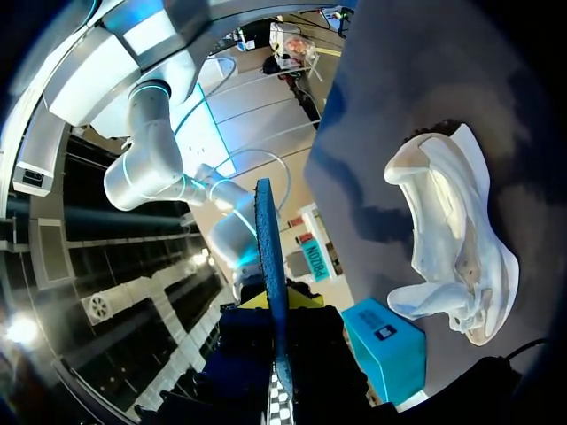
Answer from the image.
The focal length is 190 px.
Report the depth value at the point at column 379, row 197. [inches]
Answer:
14.9 inches.
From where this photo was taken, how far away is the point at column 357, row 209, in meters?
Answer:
0.520 meters.
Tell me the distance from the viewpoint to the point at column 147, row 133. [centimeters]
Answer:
27.6 centimeters.
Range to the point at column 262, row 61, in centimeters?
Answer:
199.6 centimeters.
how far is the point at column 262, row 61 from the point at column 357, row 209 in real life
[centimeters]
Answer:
270.7 centimeters.
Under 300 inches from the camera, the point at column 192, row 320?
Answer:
Yep.
